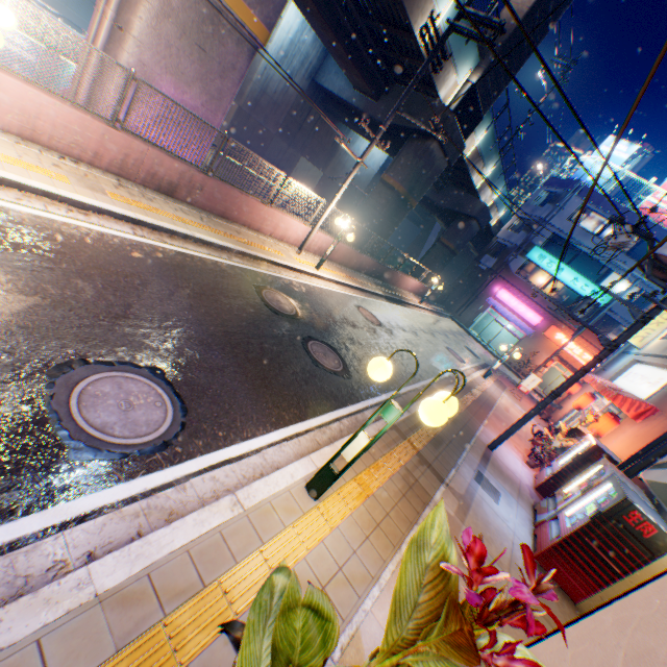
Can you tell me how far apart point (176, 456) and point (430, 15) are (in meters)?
13.7

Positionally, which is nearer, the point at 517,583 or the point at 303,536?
the point at 517,583

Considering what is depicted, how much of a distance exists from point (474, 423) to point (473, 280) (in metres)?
27.4

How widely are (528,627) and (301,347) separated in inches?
277

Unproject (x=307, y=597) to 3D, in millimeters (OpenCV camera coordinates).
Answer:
(-119, 1232, 1556)

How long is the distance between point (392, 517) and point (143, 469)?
3.40 meters

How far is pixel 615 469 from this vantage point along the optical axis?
727 cm

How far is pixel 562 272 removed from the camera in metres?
29.9

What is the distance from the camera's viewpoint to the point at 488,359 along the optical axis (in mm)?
27297

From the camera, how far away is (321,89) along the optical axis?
2184 centimetres

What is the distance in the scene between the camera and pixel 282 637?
143 cm

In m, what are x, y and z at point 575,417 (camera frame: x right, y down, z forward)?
(12.07, 4.18, 16.61)

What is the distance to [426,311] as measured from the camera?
26.5m

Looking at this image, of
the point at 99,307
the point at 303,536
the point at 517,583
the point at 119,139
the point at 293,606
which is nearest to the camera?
the point at 517,583

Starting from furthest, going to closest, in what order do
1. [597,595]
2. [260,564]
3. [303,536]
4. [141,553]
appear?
[597,595] → [303,536] → [260,564] → [141,553]

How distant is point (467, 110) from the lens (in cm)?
1788

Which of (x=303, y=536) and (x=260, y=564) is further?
(x=303, y=536)

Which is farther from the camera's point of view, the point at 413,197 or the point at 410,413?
the point at 413,197

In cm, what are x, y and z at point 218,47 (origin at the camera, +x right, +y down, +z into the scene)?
(-312, -775, 903)

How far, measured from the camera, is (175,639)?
2398 mm

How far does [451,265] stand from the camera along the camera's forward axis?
202 ft

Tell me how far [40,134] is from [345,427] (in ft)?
27.9

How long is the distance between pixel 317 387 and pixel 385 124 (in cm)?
995
